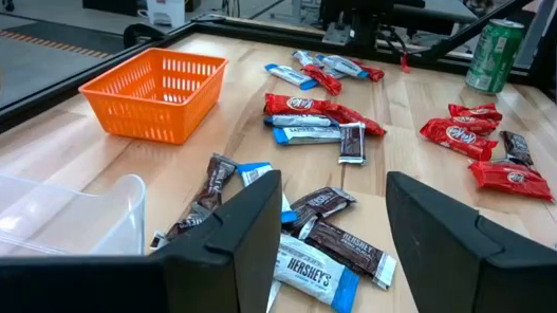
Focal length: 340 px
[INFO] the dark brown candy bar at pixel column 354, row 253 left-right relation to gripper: Right
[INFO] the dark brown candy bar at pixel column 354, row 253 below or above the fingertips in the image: Below
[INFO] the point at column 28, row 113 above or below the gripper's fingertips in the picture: Above
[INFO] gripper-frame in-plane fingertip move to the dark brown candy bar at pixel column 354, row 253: Right: 2.8 cm / down: 12.6 cm
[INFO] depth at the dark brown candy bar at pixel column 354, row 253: 26.3 cm
